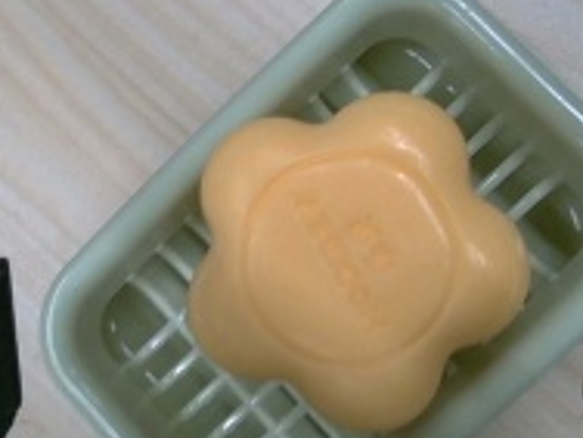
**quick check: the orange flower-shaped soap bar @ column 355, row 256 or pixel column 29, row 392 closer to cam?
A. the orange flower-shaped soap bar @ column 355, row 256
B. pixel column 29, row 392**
A. the orange flower-shaped soap bar @ column 355, row 256

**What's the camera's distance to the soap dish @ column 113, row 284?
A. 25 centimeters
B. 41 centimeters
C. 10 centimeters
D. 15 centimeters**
D. 15 centimeters

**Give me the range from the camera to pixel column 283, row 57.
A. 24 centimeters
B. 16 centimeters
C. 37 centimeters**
B. 16 centimeters

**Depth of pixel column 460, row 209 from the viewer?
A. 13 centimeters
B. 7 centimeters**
A. 13 centimeters

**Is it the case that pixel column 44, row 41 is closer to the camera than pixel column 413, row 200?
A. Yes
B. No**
B. No

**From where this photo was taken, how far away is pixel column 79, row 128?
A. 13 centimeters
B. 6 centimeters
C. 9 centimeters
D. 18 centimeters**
D. 18 centimeters

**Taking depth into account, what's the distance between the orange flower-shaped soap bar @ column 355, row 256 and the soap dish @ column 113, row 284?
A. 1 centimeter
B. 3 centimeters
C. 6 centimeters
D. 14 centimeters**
C. 6 centimeters

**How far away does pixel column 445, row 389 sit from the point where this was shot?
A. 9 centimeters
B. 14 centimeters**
B. 14 centimeters

